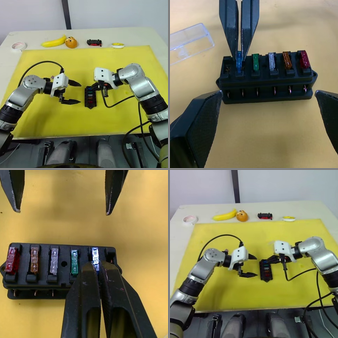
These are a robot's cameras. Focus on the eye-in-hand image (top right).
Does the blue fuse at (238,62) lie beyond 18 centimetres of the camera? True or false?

False.

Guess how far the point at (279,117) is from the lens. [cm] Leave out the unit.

13

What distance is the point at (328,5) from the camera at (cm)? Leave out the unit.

24

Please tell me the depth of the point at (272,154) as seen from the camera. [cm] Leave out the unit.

11

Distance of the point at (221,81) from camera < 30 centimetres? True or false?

True.

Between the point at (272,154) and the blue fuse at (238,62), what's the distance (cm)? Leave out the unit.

9

